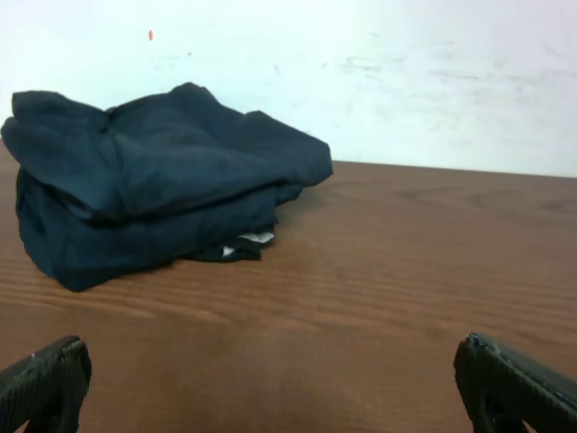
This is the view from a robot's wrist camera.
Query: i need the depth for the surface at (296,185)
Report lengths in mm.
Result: About 385 mm from the camera.
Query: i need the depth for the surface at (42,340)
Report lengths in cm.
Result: It's about 29.0 cm away.
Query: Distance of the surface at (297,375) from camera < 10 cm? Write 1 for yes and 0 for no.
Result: 0
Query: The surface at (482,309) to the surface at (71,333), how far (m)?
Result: About 0.351 m.
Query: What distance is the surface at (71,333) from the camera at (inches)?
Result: Around 11.7 in.
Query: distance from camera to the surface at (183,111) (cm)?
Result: It's roughly 49.2 cm from the lens.
